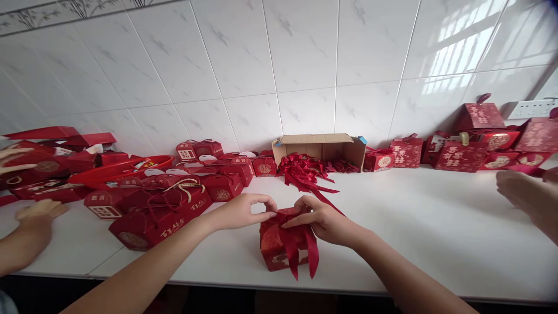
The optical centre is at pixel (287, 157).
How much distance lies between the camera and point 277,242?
0.725 ft

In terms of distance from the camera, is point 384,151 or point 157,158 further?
point 157,158

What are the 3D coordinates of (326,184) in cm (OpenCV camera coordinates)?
(14.8, 13.6, 52.5)

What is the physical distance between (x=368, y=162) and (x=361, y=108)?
0.320 metres

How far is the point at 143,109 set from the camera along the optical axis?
2.285 feet

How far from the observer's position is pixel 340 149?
68.9 cm

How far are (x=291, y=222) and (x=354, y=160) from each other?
498 millimetres

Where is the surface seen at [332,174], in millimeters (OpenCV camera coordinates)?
(190, 100, 593)

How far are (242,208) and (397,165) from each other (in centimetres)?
68.6

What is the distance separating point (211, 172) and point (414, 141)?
0.842 metres

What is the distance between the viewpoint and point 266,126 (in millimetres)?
693

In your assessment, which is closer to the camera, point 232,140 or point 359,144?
point 359,144

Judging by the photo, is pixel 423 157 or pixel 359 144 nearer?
pixel 359 144

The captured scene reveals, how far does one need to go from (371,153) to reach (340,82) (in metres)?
0.408

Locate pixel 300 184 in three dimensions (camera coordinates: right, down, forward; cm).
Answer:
(4.7, 13.8, 52.0)

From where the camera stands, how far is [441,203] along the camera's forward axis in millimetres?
367

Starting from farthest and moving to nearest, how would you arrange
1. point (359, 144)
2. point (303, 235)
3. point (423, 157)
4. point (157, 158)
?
point (157, 158), point (423, 157), point (359, 144), point (303, 235)

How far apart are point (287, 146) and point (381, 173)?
0.451 m

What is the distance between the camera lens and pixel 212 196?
45.6 centimetres

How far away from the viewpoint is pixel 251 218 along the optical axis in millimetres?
227

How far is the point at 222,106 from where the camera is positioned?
0.655 metres

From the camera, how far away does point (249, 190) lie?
1409 mm

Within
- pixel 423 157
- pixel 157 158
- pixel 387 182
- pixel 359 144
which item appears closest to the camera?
pixel 387 182
